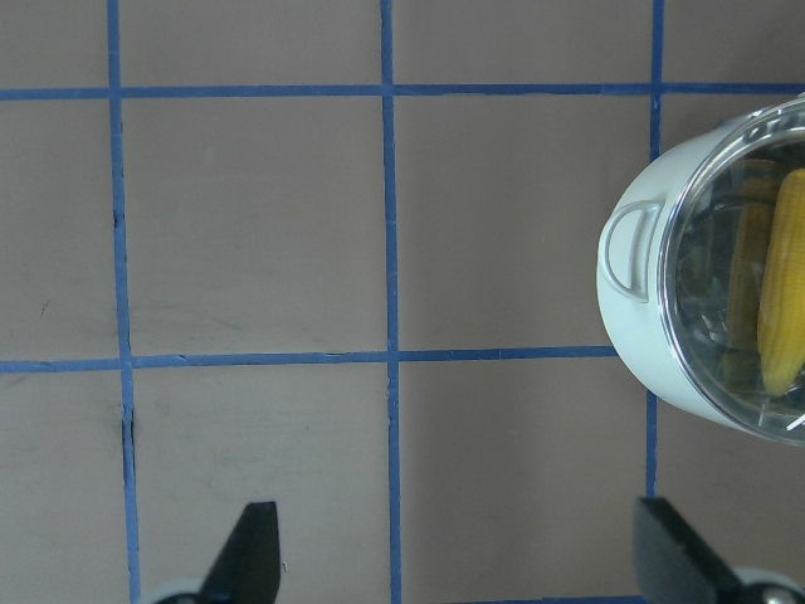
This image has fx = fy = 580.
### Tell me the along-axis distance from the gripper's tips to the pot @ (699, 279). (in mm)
346

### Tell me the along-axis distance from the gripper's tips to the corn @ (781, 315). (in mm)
298

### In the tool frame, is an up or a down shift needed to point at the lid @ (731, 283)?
up

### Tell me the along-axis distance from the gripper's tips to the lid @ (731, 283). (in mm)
346

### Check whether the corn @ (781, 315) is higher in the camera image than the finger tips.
yes

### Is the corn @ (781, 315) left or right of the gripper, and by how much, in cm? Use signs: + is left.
-28.3

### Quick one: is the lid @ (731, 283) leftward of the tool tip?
no

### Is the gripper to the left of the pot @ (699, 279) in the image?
yes

